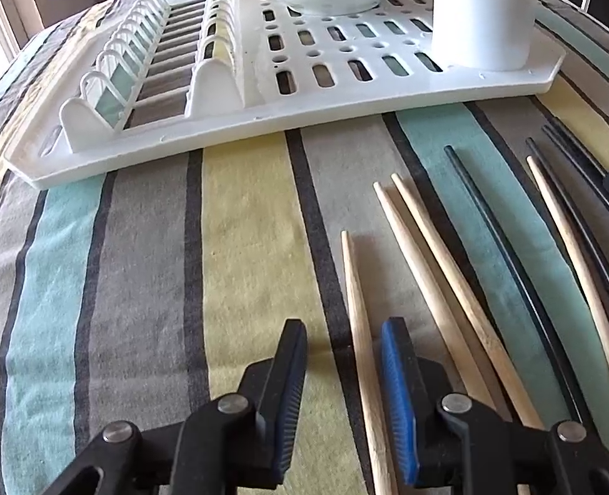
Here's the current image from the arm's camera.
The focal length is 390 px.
How far does point <359, 157> lie from the point of view of this shot in inches? Return JSON. Answer: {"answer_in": 7.0}
i need the depth for point <144, 173>
Use inches. Return JSON. Answer: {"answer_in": 7.4}
Looking at this photo, would you say point <458, 94> is nearer to the camera than point <381, 263>? Return JSON. Answer: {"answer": false}
Depth reading at point <238, 290> in inches? Return JSON. Answer: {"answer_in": 5.7}
Tell me if point <511, 13> is nearer to the camera than 3 inches. Return JSON. Answer: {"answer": false}
Estimate depth: point <122, 376>. Use inches. Return JSON. Answer: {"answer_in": 5.0}
Tell me how far it is between point <511, 13> and point <381, 263>. Use inches. Return JSON. Answer: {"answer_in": 6.5}
